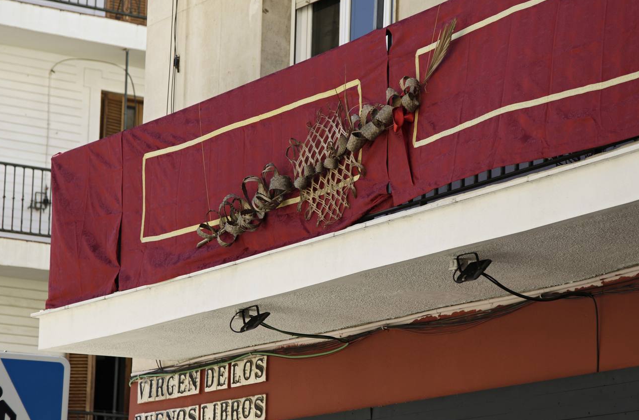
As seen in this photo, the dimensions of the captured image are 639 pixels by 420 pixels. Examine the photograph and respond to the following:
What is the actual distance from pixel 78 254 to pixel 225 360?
192 centimetres

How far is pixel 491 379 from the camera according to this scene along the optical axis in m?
8.58

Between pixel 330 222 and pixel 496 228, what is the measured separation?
1.90m

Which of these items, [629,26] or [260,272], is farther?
[260,272]

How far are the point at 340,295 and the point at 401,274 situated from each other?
0.85 m

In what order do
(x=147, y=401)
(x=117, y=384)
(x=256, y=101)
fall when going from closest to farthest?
(x=256, y=101), (x=147, y=401), (x=117, y=384)

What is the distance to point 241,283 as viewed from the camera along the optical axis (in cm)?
923

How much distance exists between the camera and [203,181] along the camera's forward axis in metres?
10.1

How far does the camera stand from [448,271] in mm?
8064

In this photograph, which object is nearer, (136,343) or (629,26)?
(629,26)

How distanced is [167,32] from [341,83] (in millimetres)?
4743

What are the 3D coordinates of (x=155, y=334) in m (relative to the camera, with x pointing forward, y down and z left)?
(10.43, 1.23, 1.62)

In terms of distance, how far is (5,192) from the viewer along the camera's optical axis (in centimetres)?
1787

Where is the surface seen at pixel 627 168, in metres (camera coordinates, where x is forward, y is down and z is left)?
(6.48, -0.25, -1.88)

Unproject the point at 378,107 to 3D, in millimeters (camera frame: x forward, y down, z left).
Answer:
(8460, -819, -472)

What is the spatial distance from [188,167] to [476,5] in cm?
359

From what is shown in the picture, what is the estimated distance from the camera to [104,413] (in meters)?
17.1

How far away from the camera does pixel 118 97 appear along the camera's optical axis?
1948 centimetres

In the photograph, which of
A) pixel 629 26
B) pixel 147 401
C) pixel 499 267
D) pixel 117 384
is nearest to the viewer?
pixel 629 26

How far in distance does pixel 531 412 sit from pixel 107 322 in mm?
4467

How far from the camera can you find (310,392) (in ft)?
33.6

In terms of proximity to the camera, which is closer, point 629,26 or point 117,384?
point 629,26

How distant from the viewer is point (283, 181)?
917 centimetres
